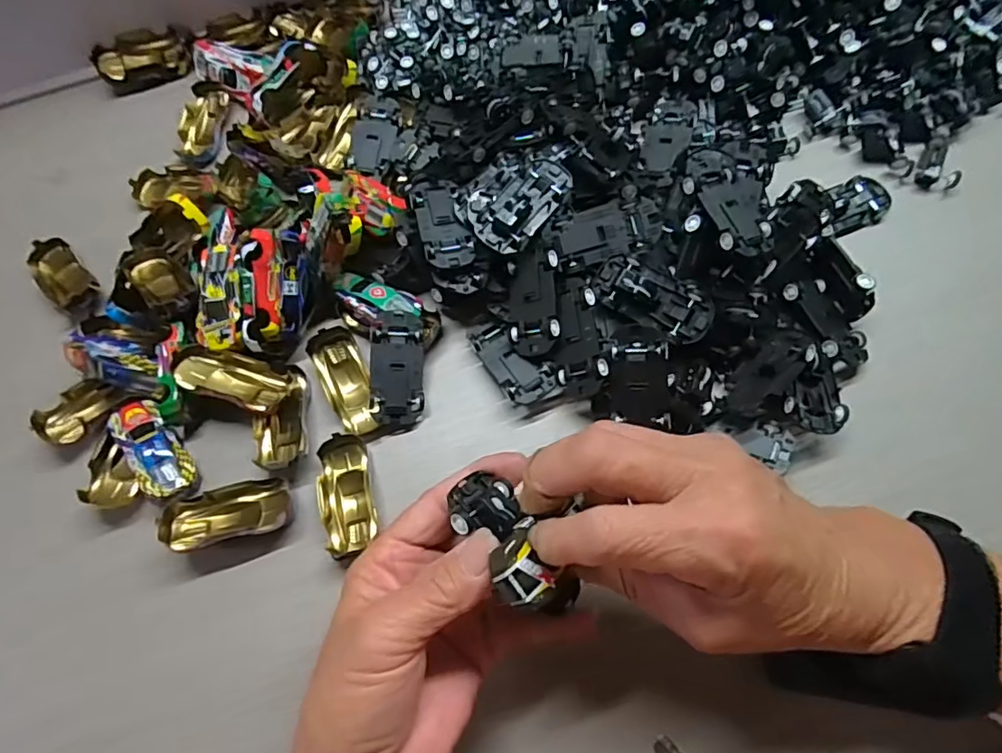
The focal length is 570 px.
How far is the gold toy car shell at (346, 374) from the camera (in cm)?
32.9
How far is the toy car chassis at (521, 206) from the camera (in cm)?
32.0
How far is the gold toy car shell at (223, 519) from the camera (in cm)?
29.9
